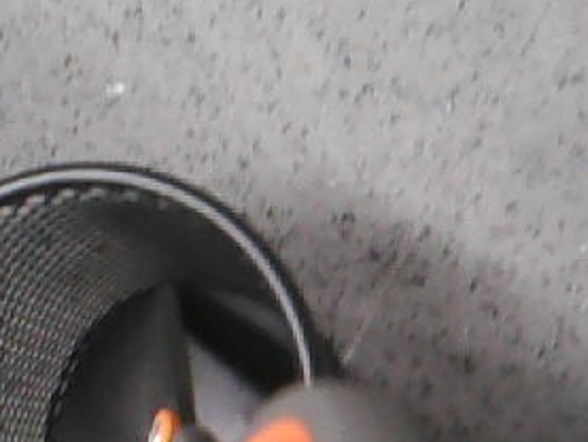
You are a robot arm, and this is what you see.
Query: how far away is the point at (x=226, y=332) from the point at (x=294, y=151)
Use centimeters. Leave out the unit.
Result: 5.8
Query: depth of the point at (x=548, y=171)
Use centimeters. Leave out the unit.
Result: 27.3
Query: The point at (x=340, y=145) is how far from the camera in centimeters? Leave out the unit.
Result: 28.2
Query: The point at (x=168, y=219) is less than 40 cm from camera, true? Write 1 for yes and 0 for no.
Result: 1
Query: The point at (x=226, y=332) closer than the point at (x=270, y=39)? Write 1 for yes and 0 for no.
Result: 1
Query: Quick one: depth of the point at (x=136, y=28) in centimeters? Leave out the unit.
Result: 29.8
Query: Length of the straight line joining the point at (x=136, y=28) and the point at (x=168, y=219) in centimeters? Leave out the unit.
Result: 11.3
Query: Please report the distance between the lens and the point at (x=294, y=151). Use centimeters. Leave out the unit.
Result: 28.3
